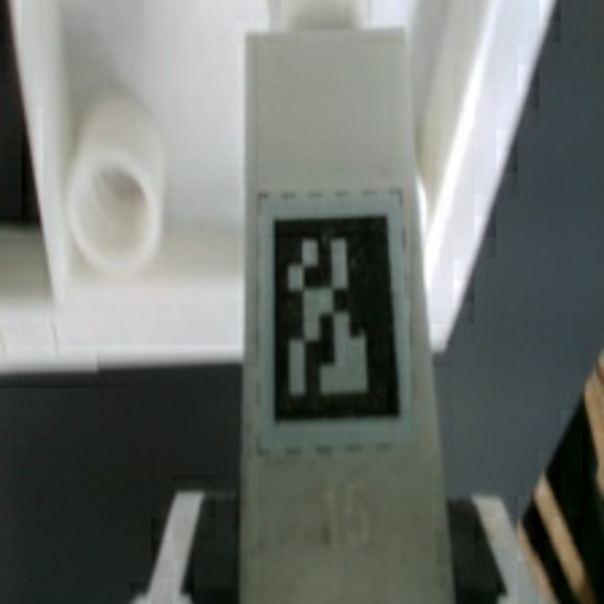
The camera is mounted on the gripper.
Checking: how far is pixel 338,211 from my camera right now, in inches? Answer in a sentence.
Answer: I'd say 3.0 in.
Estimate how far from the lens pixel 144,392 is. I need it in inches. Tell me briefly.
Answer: Approximately 9.5 in.
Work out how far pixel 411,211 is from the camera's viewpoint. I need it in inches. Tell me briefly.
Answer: 3.0 in.
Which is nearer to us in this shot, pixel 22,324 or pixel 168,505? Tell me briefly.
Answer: Going with pixel 22,324.
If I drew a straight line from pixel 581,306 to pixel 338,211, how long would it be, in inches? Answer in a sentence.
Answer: They're about 10.8 in apart.
